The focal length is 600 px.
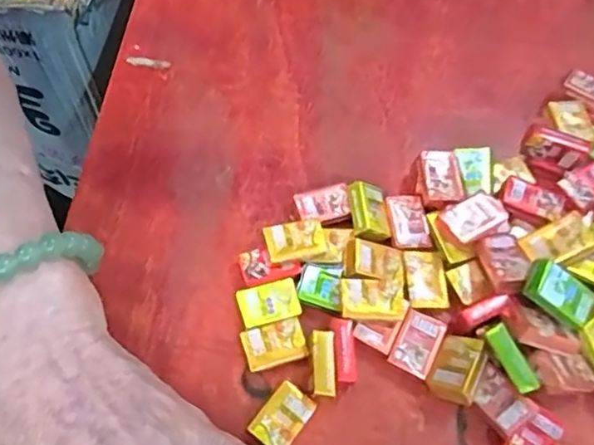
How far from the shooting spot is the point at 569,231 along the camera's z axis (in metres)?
0.262

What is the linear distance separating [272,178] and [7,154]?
0.125m

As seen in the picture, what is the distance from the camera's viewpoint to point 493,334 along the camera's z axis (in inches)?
9.79

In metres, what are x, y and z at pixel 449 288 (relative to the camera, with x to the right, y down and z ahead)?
(0.064, 0.028, 0.274)

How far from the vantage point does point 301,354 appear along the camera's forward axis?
0.255 metres

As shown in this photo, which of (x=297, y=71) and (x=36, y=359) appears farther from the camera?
(x=297, y=71)

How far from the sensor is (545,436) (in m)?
0.251

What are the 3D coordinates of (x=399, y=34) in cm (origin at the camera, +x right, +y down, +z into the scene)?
(5.8, -10.8, 34.5)

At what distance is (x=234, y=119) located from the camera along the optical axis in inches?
12.18

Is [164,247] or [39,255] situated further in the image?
[164,247]

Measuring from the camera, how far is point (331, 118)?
31.8 centimetres

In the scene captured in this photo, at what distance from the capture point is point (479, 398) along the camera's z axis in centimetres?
25.3

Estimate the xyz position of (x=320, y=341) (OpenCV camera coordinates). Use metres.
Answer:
(0.008, 0.047, 0.249)

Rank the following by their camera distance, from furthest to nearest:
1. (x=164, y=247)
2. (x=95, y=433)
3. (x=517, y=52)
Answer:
(x=517, y=52), (x=164, y=247), (x=95, y=433)

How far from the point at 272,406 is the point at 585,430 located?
0.120m

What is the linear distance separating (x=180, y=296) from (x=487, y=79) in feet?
0.655

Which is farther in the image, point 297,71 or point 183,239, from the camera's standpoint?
point 297,71

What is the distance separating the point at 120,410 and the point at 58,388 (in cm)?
2.3

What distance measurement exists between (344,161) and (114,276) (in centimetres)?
12.5

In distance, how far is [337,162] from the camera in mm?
303

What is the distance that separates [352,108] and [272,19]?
0.235 ft

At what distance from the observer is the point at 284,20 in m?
0.338

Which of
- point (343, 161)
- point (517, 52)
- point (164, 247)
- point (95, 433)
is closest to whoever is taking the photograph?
point (95, 433)
